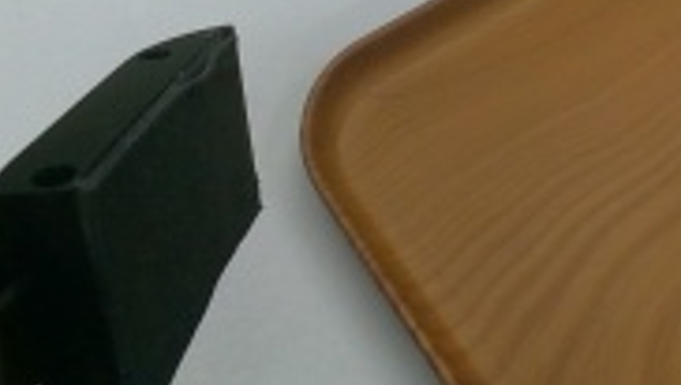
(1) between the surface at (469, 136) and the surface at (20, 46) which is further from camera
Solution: The surface at (20, 46).
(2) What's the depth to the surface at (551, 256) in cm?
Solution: 20.8 centimeters.
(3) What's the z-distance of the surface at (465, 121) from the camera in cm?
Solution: 22.9 centimeters.
